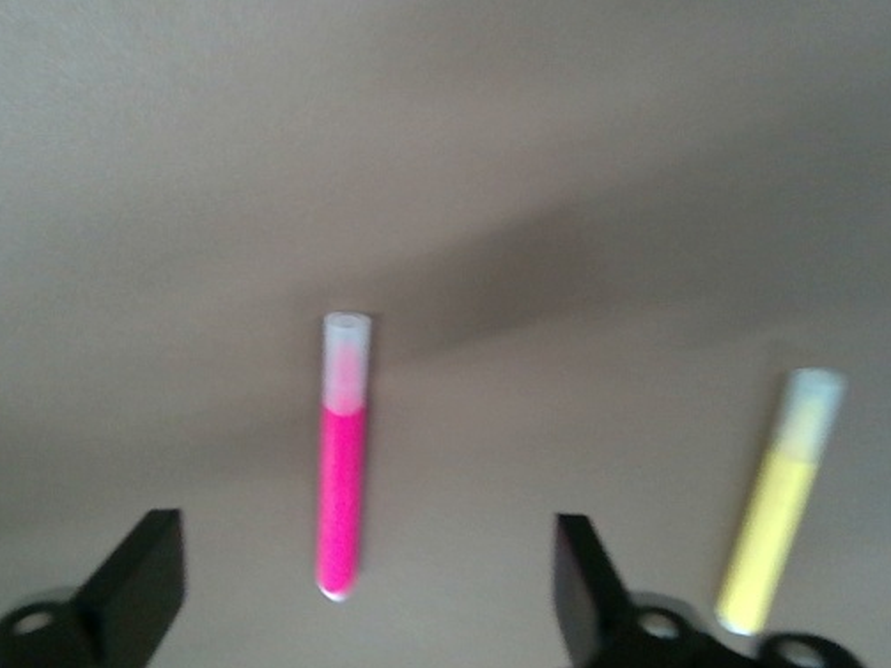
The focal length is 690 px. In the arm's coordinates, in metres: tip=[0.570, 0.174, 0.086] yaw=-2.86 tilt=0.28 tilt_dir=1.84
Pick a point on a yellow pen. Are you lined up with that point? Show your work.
Yellow pen: pixel (776, 500)
Where the gripper would land: (389, 343)
Offset right in the image ≈ 0.158 m
Offset up in the image ≈ -0.074 m
Image right, in the arm's axes = (cos(yaw), sin(yaw)) = (cos(-2.86), sin(-2.86)) = (-0.961, -0.278)
Image up, in the arm's axes = (-sin(yaw), cos(yaw)) = (0.278, -0.961)
Move = offset right · image right + offset up · image up = 0.158 · (-0.961, -0.278) + (-0.074) · (0.278, -0.961) = (-0.172, 0.027) m
Target = tip + move = (0.570, 0.174) + (-0.172, 0.027) = (0.398, 0.201) m
Length of the move = √((-0.172)² + 0.027²) = 0.174 m
Lined up (within 0.02 m)? 0.174 ≥ 0.02, so no
